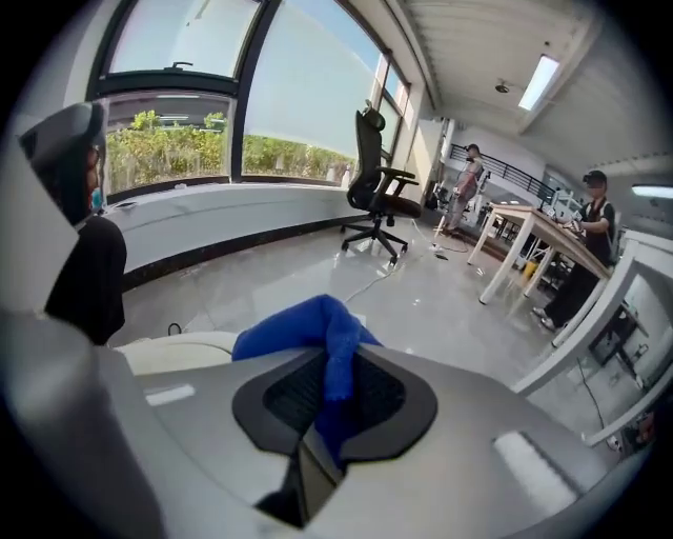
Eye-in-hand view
depth order the blue cloth vs the point at 425,245 - farther ... point at 425,245
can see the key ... No.
